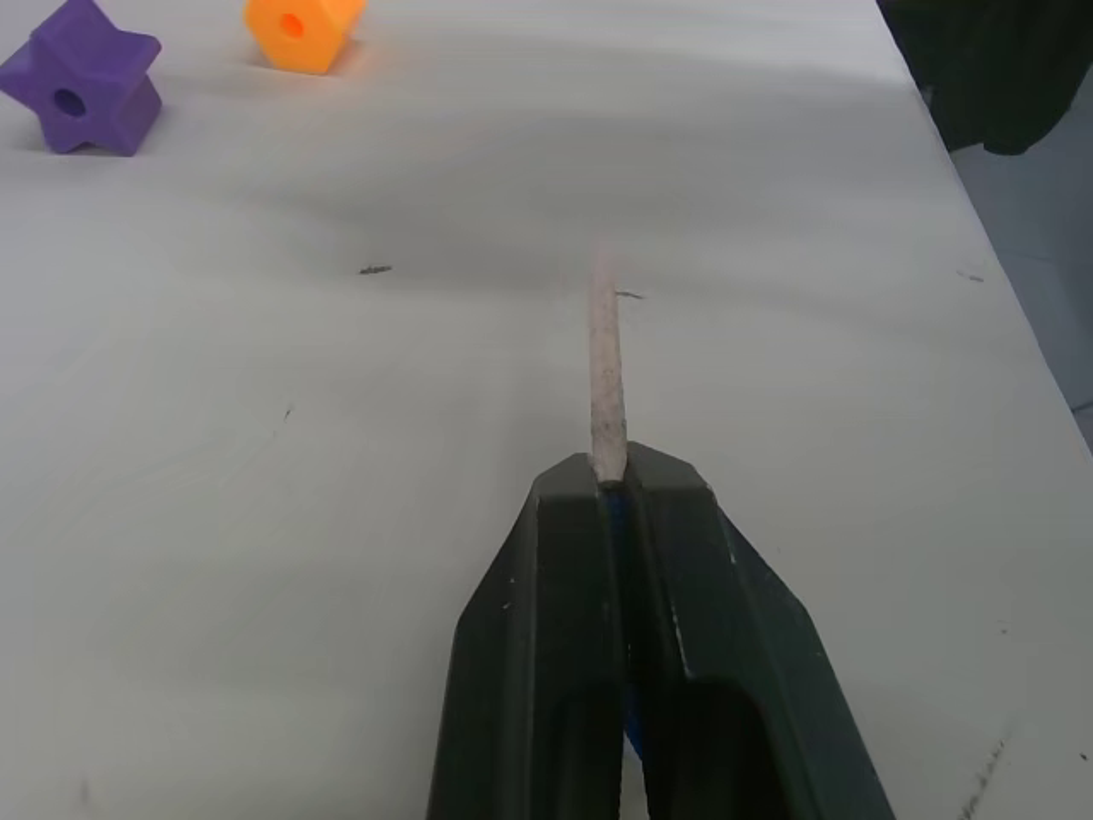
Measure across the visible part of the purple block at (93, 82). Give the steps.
Actual size ≈ 3.8 cm
Opposite edges: (43, 133), (142, 34)
Size in pixels = √((142 - 43)² + (133 - 34)²) = 140 px
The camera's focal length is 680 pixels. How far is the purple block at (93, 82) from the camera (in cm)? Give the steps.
Distance from the camera = focal length × actual size / size in pixels = 680 × 3.8 / 140 = 18.5 cm
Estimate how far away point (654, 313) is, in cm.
15.9
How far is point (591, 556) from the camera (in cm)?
6.8
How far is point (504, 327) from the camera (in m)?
0.153
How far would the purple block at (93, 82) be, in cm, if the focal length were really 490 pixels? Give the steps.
Distance from the camera = focal length × actual size / size in pixels = 490 × 3.8 / 140 = 13.3 cm
